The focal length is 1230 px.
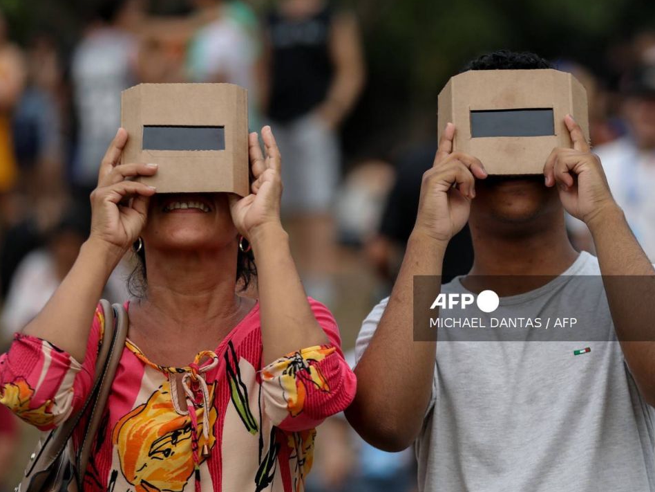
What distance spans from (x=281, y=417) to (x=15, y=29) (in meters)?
10.4

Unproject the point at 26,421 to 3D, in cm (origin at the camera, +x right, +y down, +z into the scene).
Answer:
(-71, 41, 291)

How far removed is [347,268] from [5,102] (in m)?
3.61

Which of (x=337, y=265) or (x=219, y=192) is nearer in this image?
(x=219, y=192)

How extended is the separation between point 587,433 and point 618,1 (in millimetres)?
15840

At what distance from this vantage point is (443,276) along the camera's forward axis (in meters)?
4.96

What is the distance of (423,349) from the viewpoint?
2.91m

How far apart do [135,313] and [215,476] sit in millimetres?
504

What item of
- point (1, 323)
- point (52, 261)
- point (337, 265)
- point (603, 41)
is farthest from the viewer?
point (603, 41)

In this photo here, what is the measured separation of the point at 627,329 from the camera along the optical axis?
9.35 feet

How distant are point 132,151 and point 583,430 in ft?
4.33

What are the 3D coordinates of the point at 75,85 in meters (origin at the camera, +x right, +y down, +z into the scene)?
(-2.00, -1.28, 9.83)

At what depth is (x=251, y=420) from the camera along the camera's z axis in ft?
9.72

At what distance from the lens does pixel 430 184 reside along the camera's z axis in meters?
3.05

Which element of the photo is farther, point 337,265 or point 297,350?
point 337,265

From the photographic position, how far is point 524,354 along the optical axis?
9.87 feet

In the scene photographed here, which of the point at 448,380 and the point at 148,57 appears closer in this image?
the point at 448,380

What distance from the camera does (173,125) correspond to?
3.15 m

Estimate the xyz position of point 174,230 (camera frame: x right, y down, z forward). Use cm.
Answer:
(-38, -4, 310)

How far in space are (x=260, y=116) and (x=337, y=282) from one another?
3169 millimetres

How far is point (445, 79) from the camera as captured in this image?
1759 centimetres

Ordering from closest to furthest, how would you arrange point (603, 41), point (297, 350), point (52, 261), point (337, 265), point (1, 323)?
point (297, 350), point (52, 261), point (1, 323), point (337, 265), point (603, 41)

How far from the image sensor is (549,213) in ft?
10.1
